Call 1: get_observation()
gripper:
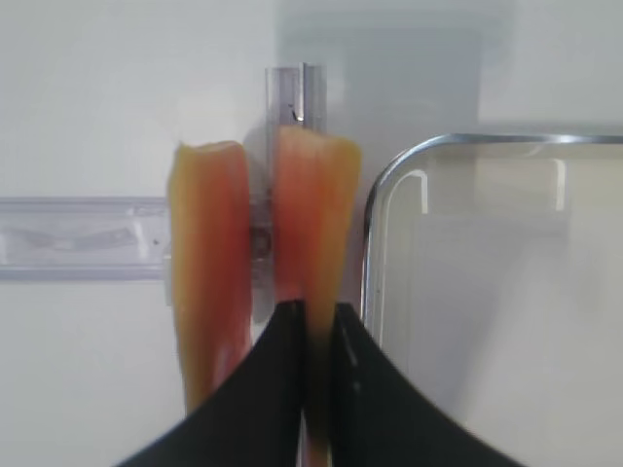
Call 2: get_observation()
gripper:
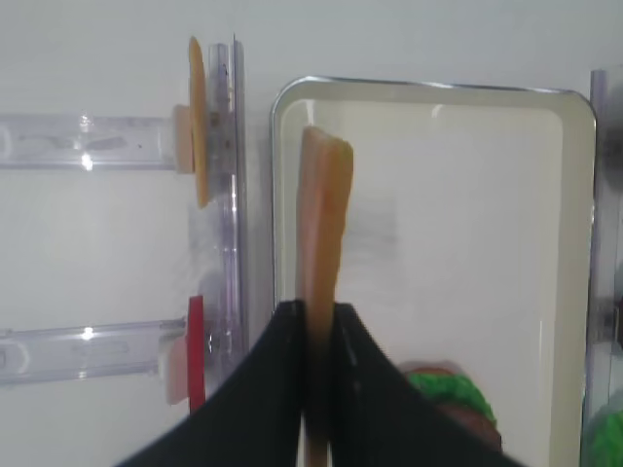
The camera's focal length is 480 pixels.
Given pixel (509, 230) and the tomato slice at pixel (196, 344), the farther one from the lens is pixel (509, 230).
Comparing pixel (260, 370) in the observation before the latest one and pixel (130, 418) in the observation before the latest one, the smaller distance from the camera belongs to pixel (260, 370) in the observation before the latest one.
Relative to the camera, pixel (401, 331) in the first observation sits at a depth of 8.2in.
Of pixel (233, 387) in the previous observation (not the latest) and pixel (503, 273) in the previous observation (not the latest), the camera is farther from pixel (503, 273) in the previous observation (not the latest).
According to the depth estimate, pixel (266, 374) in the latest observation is 3.3in from the camera.
